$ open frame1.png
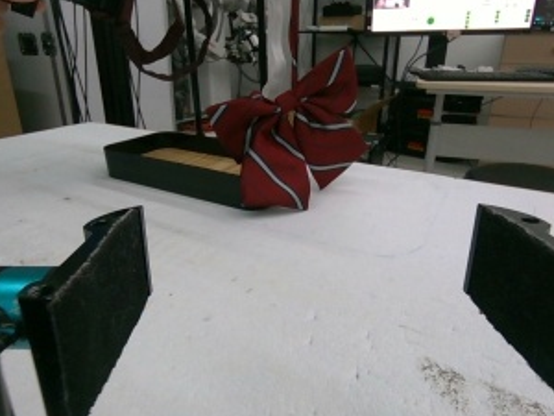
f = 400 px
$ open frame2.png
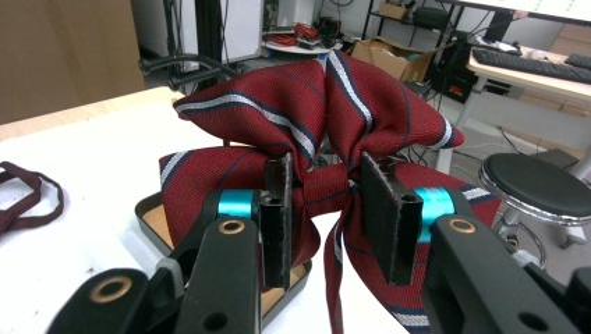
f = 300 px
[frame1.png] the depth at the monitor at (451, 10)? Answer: around 1.53 m
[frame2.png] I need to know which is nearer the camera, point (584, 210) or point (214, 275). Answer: point (214, 275)
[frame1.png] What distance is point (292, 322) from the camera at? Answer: around 0.21 m
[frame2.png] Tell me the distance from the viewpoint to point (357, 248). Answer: around 0.09 m
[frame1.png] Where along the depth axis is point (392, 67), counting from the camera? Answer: around 2.97 m
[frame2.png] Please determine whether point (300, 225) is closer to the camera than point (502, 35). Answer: yes
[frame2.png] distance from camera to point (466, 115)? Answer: around 1.54 m
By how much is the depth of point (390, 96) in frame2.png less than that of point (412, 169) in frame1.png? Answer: 2.49 m
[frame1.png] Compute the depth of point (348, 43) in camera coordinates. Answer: around 3.14 m
